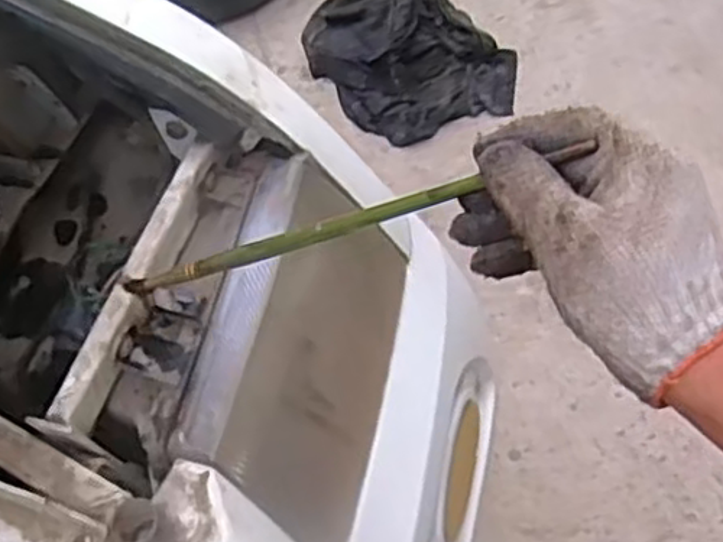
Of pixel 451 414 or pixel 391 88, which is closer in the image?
pixel 451 414

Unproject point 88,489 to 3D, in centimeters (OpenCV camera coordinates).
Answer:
(-16.0, 12.8, 54.1)

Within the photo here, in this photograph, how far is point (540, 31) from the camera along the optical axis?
1.907 m

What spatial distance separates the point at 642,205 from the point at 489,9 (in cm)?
170.1

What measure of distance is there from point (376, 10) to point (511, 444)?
93.1cm

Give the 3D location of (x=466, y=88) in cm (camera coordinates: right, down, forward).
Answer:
(20.8, -36.1, 177.1)

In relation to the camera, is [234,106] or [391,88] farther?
[391,88]

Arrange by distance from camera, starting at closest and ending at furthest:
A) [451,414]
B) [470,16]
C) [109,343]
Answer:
[109,343] < [451,414] < [470,16]

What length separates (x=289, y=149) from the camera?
66.8cm

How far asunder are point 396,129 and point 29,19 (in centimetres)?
116.8

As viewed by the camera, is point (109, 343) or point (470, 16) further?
point (470, 16)

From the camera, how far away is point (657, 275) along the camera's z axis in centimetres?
34.9

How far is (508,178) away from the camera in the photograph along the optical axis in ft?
1.254

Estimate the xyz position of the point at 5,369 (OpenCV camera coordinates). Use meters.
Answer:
(-0.272, 0.075, 0.702)

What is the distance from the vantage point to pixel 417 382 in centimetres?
71.1

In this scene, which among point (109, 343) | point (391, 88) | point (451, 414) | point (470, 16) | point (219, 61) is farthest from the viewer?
point (470, 16)

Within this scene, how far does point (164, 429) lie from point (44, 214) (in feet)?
0.922

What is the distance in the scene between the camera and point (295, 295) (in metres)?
0.614

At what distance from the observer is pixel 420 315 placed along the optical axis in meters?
0.726

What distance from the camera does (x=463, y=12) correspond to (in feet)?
6.375

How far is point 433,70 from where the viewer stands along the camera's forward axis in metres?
1.798

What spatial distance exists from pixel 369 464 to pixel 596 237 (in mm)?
354
